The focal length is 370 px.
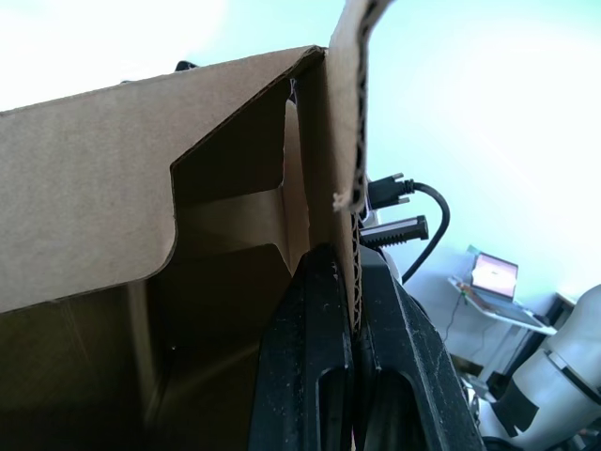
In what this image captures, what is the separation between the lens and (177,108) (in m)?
0.07

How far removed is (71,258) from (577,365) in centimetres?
37.9

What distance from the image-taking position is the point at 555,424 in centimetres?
31.1

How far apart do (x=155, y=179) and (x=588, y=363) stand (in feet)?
1.23

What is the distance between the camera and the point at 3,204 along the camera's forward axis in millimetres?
63

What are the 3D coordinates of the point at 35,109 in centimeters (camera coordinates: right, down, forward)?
(-4.7, -2.0, 6.4)

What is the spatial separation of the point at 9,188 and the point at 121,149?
0.066 feet

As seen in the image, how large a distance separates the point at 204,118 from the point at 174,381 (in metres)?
0.14

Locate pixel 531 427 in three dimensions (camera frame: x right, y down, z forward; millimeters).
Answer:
(203, 181, 320)

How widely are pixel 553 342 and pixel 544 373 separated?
29 mm

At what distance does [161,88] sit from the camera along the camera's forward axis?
0.215ft

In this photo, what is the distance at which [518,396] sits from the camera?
1.090 ft

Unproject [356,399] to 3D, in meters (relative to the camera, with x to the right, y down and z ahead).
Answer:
(0.009, 0.030, 0.063)

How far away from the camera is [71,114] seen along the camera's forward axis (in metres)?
0.07

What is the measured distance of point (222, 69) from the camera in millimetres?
67

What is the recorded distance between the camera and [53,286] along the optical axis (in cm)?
6.2

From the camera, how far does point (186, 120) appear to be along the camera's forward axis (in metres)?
0.07
